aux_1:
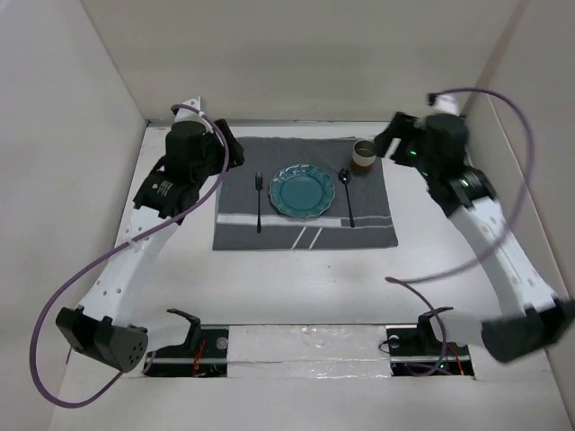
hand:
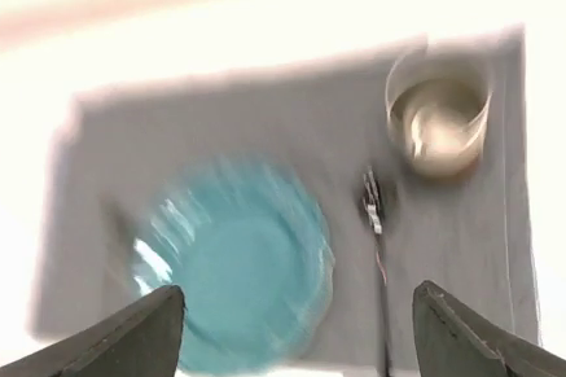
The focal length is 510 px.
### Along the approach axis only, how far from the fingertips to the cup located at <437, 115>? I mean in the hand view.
10.9 inches

